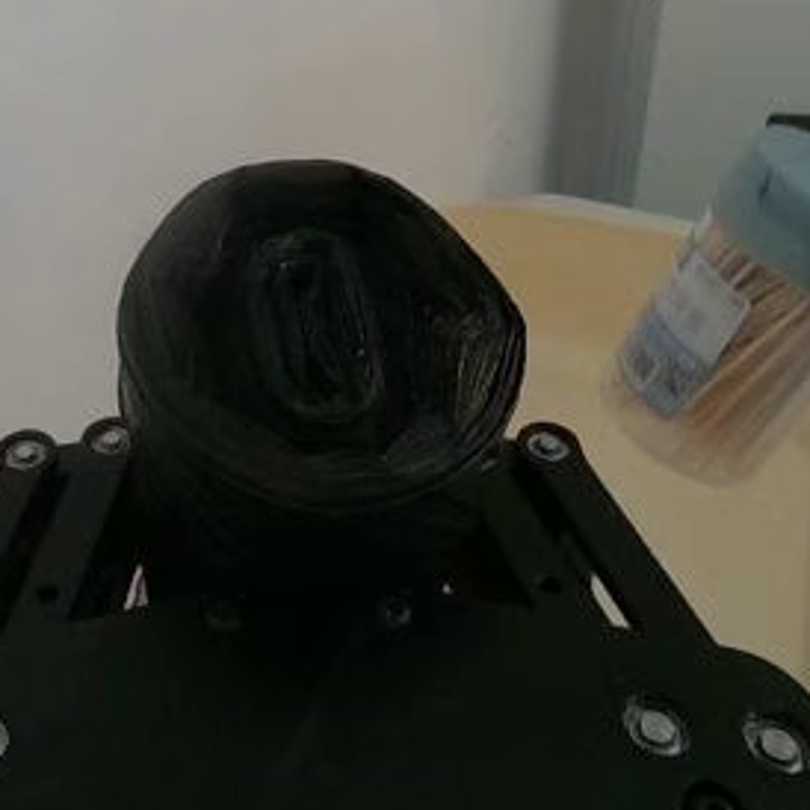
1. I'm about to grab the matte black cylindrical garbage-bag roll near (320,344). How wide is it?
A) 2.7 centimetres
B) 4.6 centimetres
B
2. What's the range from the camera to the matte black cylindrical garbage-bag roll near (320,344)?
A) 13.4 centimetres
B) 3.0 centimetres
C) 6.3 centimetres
A
